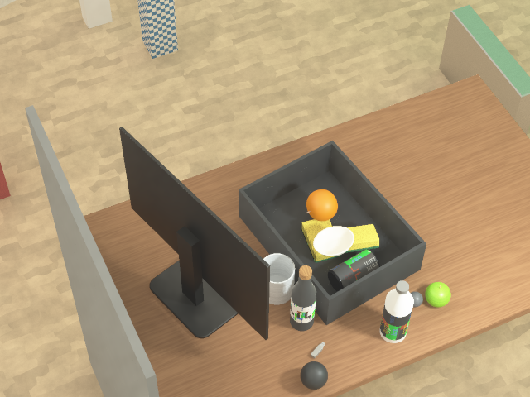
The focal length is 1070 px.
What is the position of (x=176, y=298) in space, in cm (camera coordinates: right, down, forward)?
(-22.2, 25.1, 269.6)

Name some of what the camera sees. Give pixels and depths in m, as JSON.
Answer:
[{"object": "sponge", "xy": [363, 238], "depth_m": 2.727}]

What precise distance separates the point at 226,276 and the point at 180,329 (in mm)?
259

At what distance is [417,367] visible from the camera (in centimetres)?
349.0

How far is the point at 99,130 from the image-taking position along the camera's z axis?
13.368 ft

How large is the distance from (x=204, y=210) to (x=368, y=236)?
1.819ft

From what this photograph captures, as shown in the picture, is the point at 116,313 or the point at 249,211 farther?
the point at 249,211

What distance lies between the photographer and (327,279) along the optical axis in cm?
274.1

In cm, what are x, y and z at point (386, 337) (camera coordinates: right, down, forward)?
(29.8, 34.0, 262.7)

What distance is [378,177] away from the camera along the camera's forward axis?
9.660ft

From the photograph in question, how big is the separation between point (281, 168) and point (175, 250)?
37.2 centimetres

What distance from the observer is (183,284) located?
8.750 ft

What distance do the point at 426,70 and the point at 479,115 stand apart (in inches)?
48.24

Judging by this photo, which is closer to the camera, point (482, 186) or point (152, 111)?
point (482, 186)

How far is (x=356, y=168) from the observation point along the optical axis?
2.810m

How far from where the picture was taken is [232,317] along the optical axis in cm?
266.7

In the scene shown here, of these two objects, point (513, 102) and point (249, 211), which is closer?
point (249, 211)

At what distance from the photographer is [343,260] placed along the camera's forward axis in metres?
2.776
